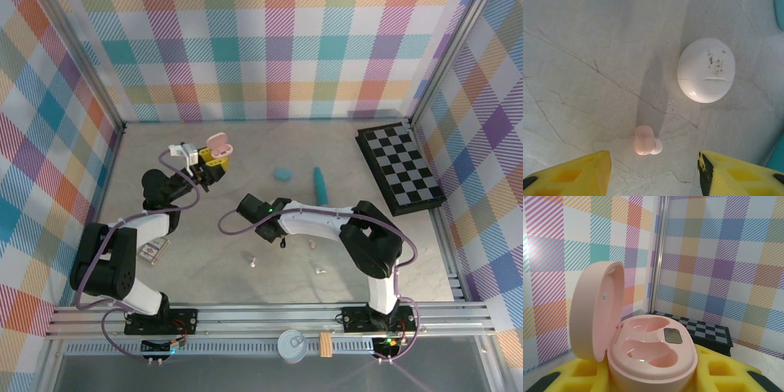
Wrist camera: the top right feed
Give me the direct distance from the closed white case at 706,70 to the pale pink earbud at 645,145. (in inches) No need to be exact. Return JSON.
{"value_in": 3}
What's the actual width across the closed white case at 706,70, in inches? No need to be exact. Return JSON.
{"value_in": 2}
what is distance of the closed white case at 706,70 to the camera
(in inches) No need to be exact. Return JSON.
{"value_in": 4}
